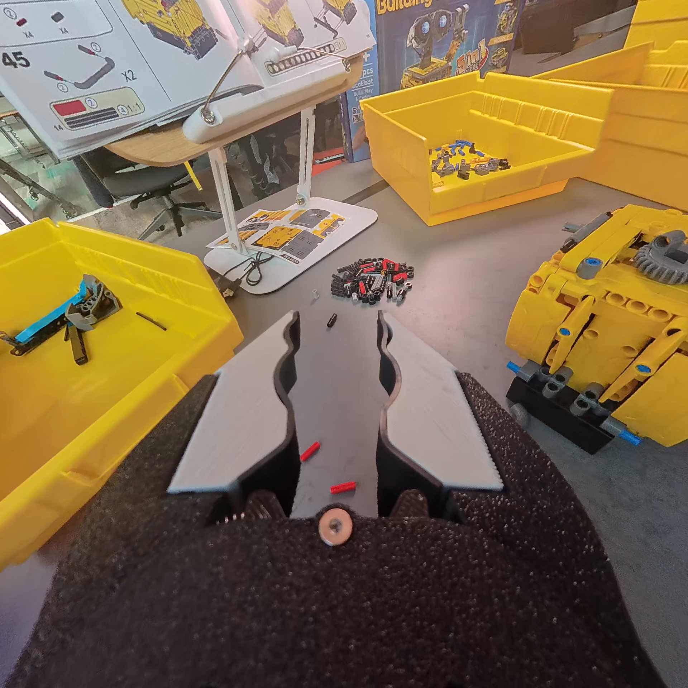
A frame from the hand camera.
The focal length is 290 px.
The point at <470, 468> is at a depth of 6.6 centimeters.
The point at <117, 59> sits 19.6 centimeters from the camera.
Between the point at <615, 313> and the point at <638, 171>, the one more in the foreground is the point at <615, 313>.
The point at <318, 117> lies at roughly 212.6 centimeters from the camera.
